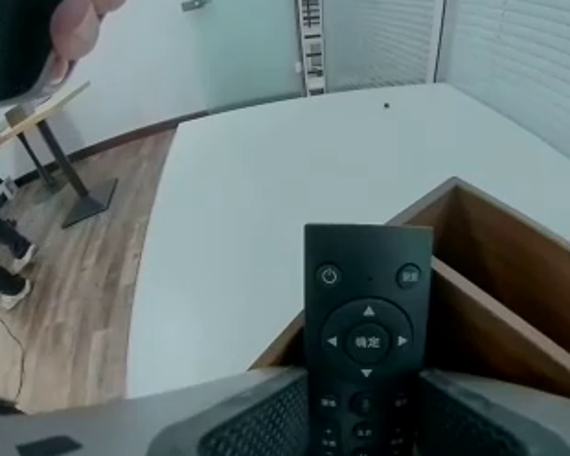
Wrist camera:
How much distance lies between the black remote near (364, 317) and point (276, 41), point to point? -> 284.9 cm
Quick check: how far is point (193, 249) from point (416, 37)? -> 79.0 cm
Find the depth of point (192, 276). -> 26.7 cm
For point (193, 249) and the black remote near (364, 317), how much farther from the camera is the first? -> 20.0 cm
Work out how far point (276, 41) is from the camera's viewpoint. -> 234.4 cm
